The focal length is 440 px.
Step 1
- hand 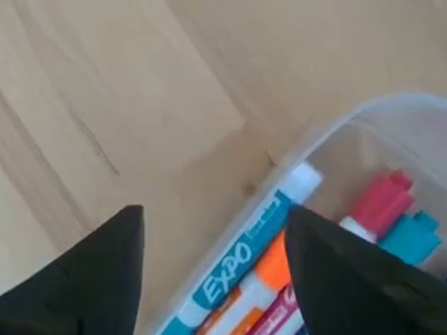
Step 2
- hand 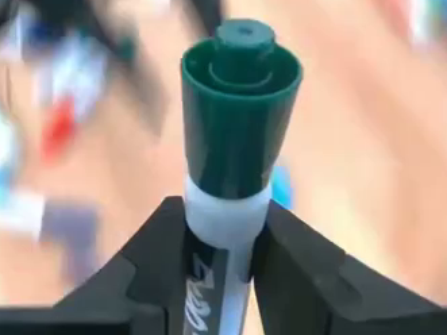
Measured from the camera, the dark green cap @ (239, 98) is 65mm away.
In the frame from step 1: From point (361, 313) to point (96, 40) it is 175mm.
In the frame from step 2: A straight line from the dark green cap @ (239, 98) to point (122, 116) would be 275mm long.
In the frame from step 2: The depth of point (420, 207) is 311mm.
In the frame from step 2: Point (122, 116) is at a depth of 327mm.
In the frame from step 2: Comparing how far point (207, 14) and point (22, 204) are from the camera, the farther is point (22, 204).
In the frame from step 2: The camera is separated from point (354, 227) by 301mm.
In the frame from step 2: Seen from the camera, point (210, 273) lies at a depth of 92mm.
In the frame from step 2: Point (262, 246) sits 92mm from the camera.
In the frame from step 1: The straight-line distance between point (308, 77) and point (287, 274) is 89mm.
